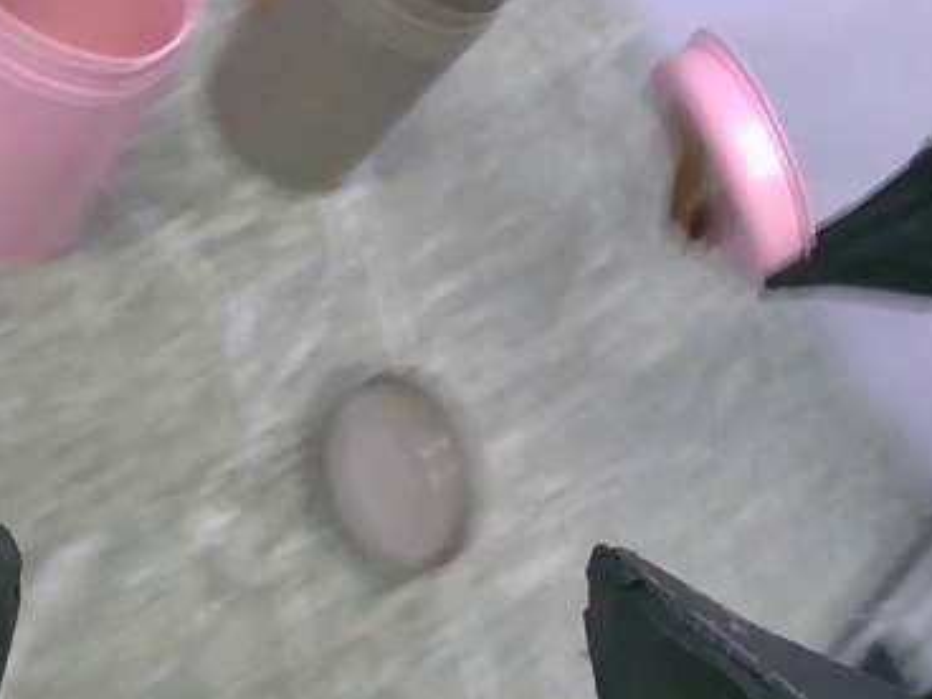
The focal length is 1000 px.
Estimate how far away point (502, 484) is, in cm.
59.7
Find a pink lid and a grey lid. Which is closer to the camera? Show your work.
Pink lid: pixel (761, 224), depth ≈ 38.6 cm
Grey lid: pixel (396, 469), depth ≈ 56.0 cm
Comparison: 38.6 < 56.0
Closer to the camera: pink lid
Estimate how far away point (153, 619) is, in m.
0.462
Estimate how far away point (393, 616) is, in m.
0.528
